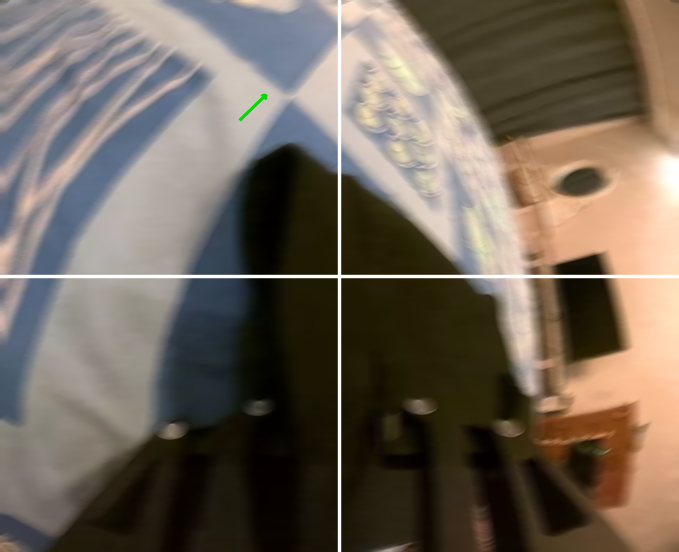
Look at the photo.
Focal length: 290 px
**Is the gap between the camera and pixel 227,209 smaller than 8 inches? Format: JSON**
{"value": true}

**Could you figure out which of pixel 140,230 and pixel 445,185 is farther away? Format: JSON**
{"value": "pixel 445,185"}

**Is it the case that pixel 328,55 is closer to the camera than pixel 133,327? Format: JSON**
{"value": false}

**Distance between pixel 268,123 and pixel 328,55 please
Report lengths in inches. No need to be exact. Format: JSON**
{"value_in": 6}

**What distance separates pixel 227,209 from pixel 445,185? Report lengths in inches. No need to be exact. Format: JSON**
{"value_in": 12}

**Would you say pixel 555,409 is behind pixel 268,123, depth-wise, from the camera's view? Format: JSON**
{"value": true}

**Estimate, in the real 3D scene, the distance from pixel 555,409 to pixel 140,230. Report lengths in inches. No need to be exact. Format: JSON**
{"value_in": 86}

